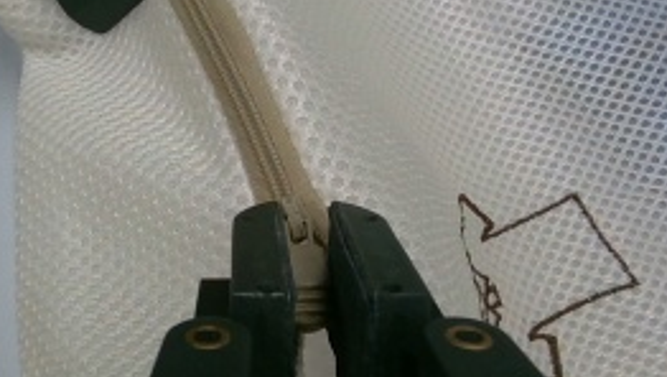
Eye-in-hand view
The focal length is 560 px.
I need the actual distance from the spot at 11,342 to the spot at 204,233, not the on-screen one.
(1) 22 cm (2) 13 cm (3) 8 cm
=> 3
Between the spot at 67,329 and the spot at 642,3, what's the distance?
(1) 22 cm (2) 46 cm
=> 1
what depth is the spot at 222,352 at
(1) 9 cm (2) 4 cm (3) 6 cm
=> 3
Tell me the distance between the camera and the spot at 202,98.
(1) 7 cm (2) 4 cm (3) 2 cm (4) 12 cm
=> 4
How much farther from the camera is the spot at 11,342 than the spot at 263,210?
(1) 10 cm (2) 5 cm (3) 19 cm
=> 2
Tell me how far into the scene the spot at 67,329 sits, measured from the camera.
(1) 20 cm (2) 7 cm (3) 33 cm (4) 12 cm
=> 4
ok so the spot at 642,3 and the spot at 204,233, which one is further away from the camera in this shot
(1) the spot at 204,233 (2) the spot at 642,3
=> 2
